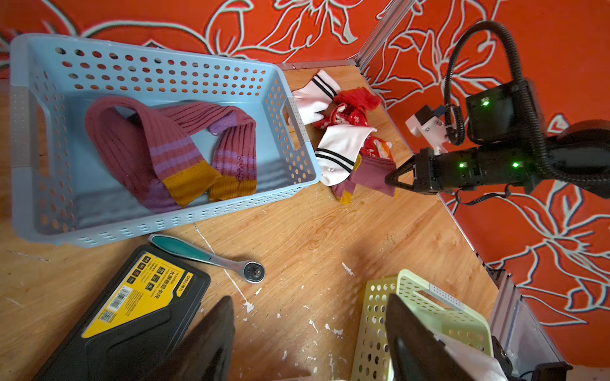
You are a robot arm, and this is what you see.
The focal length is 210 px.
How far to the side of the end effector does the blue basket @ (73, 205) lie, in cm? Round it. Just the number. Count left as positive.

+26

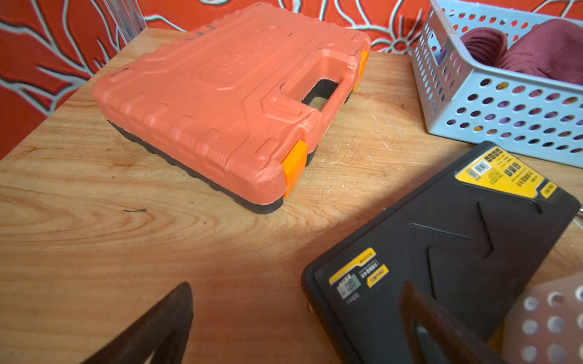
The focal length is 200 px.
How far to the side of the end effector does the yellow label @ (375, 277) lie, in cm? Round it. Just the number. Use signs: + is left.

-5

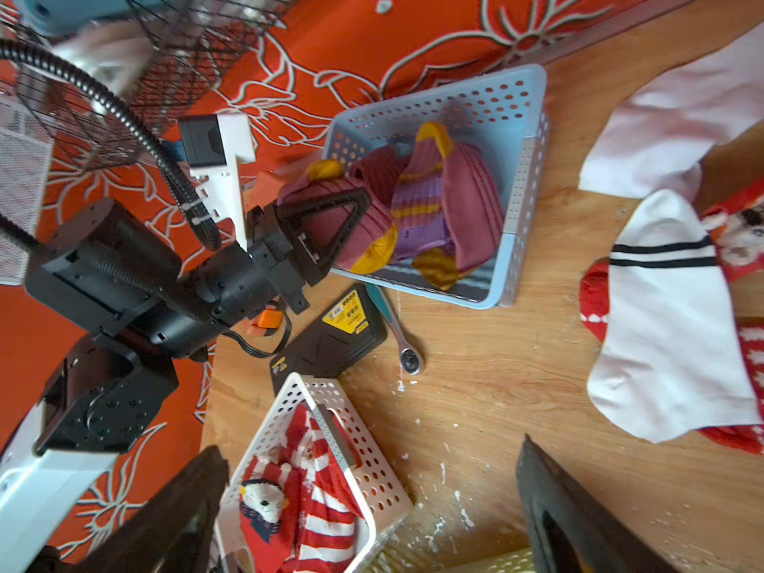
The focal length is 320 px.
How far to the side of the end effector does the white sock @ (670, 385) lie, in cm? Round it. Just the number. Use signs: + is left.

-22

